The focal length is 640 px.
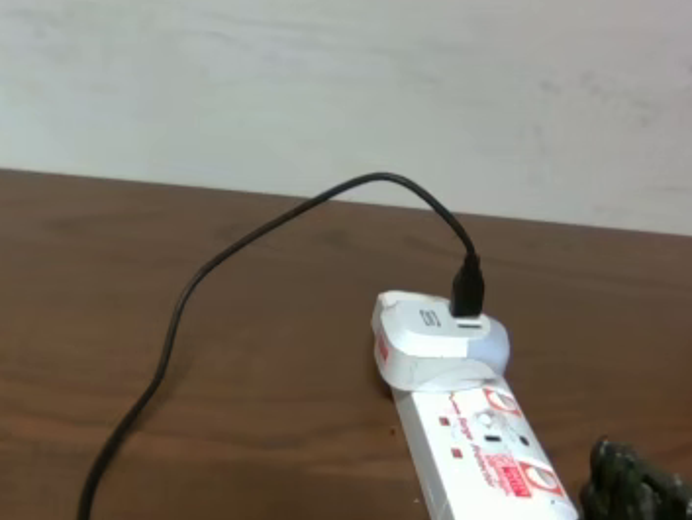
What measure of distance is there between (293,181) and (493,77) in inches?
8.09

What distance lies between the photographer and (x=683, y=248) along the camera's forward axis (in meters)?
0.690

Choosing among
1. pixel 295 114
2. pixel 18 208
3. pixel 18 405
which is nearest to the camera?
pixel 18 405

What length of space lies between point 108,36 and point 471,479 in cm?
46.5

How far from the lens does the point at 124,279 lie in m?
0.456

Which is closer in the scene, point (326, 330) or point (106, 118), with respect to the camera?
point (326, 330)

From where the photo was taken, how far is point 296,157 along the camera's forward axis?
2.034 ft

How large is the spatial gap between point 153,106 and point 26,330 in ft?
0.891

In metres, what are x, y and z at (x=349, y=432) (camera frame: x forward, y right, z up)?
(0.358, 0.001, -0.097)

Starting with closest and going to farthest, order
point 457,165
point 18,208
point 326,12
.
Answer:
point 18,208, point 326,12, point 457,165

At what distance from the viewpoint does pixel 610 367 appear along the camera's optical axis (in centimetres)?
46.7

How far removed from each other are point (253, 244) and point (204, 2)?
211 mm

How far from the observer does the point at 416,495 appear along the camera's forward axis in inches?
12.86

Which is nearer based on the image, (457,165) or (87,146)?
(87,146)

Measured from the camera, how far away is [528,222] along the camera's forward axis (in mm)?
685

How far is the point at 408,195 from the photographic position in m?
0.657

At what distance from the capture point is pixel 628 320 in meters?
0.534

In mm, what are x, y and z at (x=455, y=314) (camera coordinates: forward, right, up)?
(372, 61, -31)

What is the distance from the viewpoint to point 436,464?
0.317m

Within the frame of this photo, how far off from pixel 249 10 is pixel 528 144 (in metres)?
0.292

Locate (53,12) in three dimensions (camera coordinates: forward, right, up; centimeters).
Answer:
(52.7, -25.1, 21.4)

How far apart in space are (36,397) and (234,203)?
0.311 m

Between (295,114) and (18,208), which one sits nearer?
(18,208)
